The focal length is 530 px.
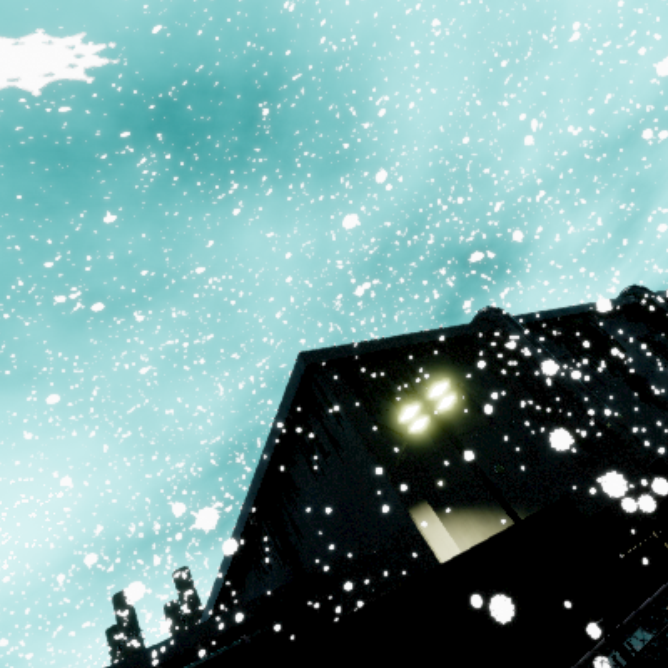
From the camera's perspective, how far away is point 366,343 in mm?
25235

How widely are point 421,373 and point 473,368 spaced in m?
3.40

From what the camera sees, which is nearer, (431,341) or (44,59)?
(44,59)

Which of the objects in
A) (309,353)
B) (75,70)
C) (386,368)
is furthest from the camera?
(386,368)

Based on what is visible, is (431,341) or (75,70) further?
(431,341)

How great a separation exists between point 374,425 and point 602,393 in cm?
1511

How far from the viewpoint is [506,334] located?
29110 millimetres

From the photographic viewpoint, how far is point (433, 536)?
19.2 meters

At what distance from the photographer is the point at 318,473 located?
25537 millimetres

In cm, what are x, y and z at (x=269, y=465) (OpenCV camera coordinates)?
(-298, 618, 2724)

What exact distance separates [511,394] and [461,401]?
3216 millimetres

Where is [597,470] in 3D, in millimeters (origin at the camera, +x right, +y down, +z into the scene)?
(11858, 5924, 24211)

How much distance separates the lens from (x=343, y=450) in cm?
2348

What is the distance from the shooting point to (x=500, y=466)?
23038 millimetres

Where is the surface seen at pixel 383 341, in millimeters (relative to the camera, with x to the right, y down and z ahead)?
(2483, 216, 25719)

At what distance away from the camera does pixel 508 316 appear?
29240mm

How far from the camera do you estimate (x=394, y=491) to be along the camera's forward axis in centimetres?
2013

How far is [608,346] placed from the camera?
32.7 metres

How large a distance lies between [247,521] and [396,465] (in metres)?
12.5

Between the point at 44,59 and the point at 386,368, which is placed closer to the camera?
the point at 44,59

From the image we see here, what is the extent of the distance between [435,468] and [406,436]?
5.61ft

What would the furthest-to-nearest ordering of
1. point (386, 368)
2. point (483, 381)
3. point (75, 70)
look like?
point (483, 381) > point (386, 368) > point (75, 70)

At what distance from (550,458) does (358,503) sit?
9.03 metres
